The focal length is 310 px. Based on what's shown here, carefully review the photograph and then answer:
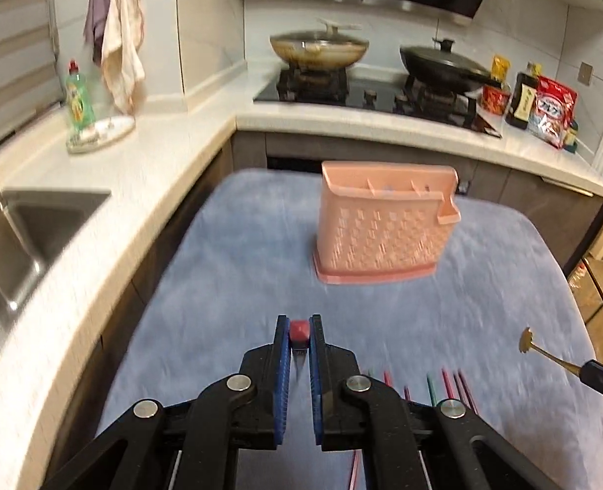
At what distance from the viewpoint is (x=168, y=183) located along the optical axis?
1.574 ft

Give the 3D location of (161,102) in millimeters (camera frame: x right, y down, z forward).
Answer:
(-386, -392, 713)

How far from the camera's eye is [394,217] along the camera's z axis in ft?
1.121

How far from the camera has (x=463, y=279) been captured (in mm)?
429

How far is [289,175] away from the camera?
0.613 metres

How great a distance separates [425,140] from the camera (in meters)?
0.712

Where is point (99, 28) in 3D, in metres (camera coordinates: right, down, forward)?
(-0.525, -0.564, 0.509)

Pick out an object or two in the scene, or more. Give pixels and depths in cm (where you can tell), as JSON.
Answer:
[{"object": "blue cloth", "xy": [223, 269], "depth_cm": 42.1}, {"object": "dark red chopstick", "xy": [299, 331]}, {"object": "gold flower-headed spoon", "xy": [527, 340]}, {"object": "pink perforated utensil holder", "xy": [377, 229], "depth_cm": 35.4}]

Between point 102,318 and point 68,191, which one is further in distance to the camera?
point 68,191

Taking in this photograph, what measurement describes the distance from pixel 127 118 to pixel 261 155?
0.402 metres

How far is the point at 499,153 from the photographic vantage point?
691 mm

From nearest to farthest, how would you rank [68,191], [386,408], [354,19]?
[386,408]
[68,191]
[354,19]

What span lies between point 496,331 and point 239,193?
1.620ft

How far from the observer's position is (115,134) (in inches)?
24.91

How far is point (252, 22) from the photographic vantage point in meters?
1.014

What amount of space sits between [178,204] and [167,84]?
1.389 ft

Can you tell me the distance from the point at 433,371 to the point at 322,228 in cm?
22.6

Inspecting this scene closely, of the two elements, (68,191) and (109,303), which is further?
(68,191)
